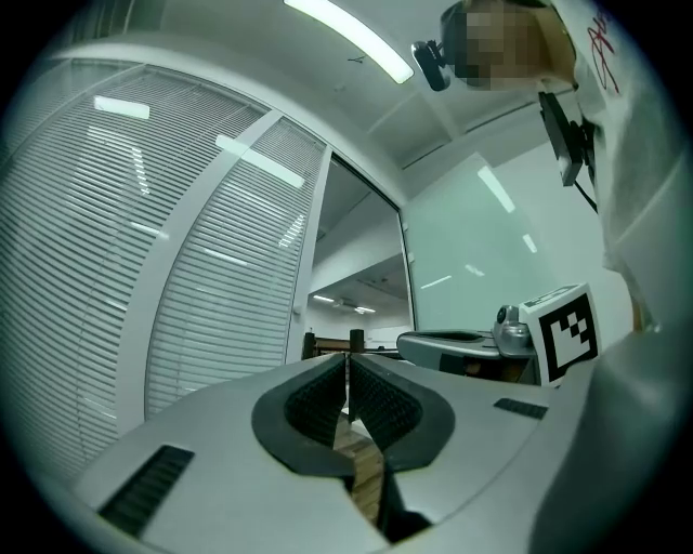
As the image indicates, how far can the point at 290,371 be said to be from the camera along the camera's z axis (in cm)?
7.5

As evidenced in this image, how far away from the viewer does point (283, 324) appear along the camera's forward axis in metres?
0.50

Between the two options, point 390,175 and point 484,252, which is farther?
point 390,175

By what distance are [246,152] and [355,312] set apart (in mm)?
4320

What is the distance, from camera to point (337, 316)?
4.65 metres

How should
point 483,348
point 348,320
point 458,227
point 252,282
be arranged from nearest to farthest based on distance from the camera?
1. point 483,348
2. point 252,282
3. point 458,227
4. point 348,320

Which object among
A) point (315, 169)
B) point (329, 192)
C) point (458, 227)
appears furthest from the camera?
point (329, 192)

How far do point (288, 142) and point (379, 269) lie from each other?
7.244 feet

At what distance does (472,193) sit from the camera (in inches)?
39.53

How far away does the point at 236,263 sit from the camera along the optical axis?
1.495ft

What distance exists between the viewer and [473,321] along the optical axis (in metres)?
0.84

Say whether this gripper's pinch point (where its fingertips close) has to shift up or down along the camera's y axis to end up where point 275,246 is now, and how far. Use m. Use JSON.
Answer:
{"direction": "up", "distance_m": 0.166}

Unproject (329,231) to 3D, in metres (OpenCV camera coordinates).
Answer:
(-0.431, -1.103, 3.829)

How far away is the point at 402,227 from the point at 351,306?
3301mm

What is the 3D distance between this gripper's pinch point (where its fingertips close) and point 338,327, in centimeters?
464.1

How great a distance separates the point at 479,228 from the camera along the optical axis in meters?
0.93

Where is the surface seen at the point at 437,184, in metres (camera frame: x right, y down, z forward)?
(0.837, -0.858, 1.284)

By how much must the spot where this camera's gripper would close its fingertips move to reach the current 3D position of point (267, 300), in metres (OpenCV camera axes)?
(-0.266, 0.023, 0.385)

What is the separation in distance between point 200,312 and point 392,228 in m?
2.50

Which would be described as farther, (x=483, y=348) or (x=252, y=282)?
(x=252, y=282)

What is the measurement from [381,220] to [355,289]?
2049 millimetres

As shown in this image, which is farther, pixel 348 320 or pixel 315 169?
pixel 348 320

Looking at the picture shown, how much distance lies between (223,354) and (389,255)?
7.402ft

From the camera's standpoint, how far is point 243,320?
42.8 centimetres

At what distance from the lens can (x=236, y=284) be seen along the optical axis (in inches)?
17.44

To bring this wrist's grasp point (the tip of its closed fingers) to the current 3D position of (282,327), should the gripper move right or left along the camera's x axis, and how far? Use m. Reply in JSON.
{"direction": "left", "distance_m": 0.221}

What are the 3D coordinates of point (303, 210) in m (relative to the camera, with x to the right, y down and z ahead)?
(-0.198, -0.301, 0.695)
